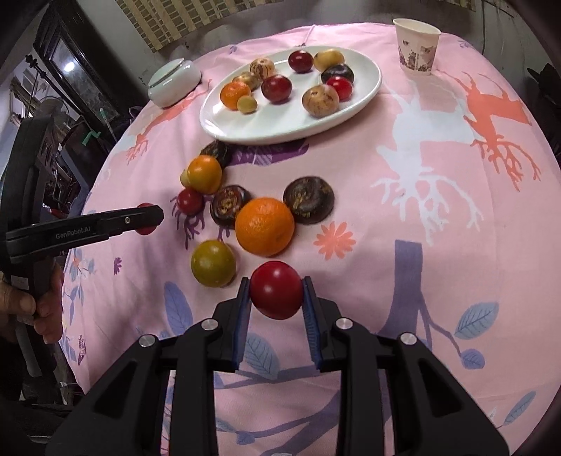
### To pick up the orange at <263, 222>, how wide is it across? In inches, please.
Close to 1.8 inches.

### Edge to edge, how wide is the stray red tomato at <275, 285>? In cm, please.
I'd say 2.8 centimeters.

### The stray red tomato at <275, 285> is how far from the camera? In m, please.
Its depth is about 0.107 meters.

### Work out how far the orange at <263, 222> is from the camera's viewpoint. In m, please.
The camera is 0.155 meters from the orange at <263, 222>.

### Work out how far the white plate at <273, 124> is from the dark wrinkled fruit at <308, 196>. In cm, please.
Around 12.8 centimeters.

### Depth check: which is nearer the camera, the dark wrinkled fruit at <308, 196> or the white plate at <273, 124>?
The dark wrinkled fruit is closest.

